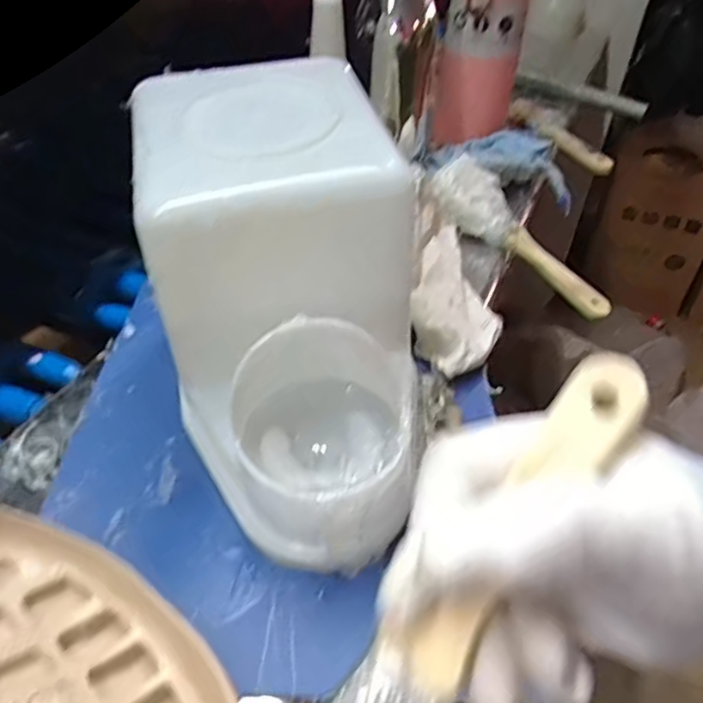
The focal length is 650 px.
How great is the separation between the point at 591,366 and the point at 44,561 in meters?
0.248

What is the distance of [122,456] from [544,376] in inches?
29.65

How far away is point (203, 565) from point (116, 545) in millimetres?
46

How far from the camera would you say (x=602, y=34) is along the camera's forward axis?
107.3cm

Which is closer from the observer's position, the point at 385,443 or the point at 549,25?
the point at 385,443

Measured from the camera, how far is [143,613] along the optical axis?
0.919ft

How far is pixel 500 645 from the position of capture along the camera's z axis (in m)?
0.180

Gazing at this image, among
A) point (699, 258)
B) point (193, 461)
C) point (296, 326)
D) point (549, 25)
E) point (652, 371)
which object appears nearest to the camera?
point (296, 326)

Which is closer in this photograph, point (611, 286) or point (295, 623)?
point (295, 623)

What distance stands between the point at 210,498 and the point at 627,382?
249 mm

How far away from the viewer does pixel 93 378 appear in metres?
0.428

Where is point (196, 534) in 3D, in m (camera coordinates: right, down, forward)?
(-0.084, 0.099, 0.349)

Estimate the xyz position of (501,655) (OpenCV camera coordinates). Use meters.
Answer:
(0.042, 0.084, 0.179)

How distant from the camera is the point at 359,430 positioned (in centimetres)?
34.3

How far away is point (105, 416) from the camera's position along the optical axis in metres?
0.402

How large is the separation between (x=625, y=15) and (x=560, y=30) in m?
0.116

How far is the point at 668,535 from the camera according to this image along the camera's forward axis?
6.29 inches

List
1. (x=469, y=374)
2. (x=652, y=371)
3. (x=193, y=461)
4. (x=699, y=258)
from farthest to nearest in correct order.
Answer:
(x=699, y=258), (x=652, y=371), (x=469, y=374), (x=193, y=461)

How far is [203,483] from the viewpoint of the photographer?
0.369 metres

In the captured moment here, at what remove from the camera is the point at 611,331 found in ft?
4.561

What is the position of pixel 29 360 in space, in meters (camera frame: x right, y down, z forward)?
(-0.239, 0.007, 0.480)

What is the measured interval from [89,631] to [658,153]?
1.622m
